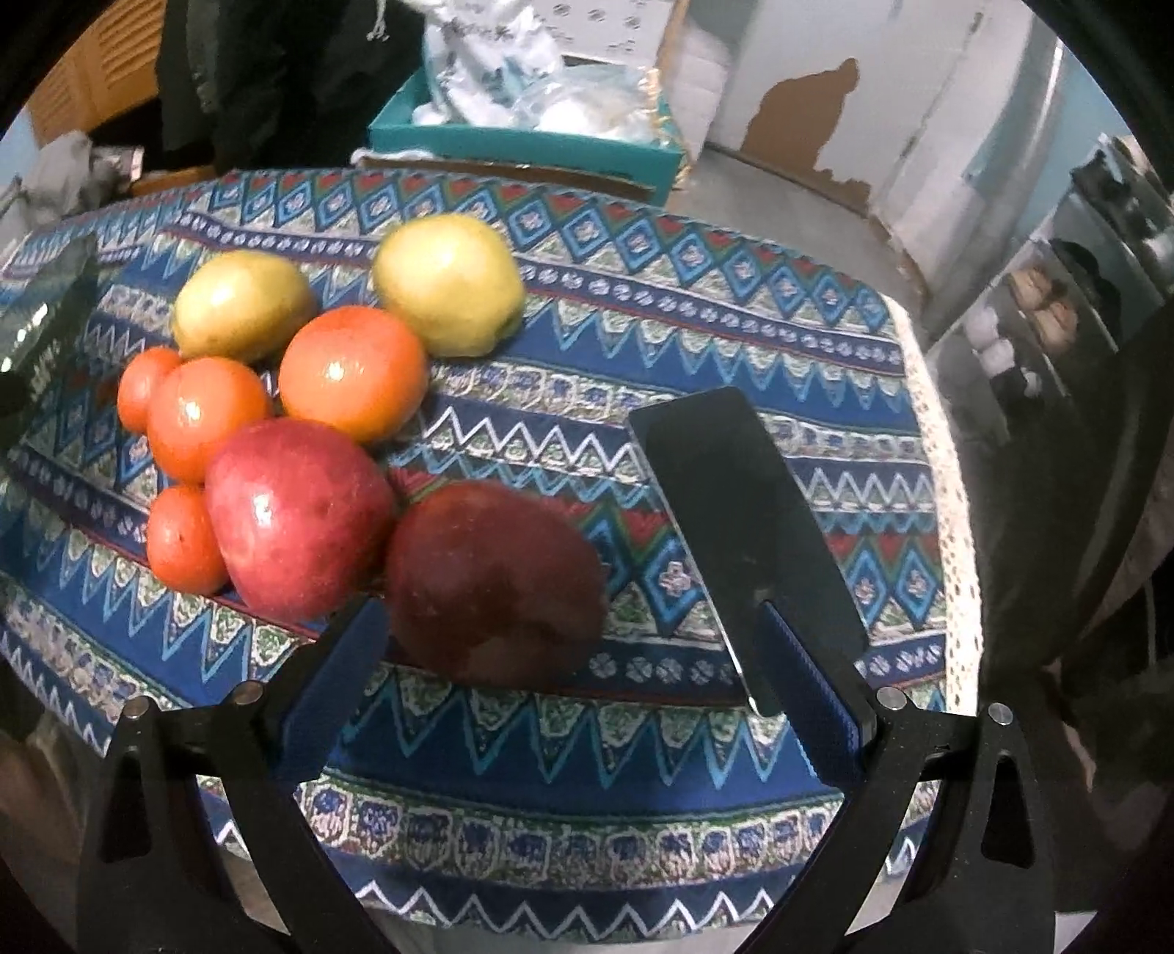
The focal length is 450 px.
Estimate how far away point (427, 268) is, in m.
0.179
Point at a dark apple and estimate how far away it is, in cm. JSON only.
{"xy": [495, 583], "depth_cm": 12.2}
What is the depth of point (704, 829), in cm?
13.2
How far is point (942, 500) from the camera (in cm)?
20.5
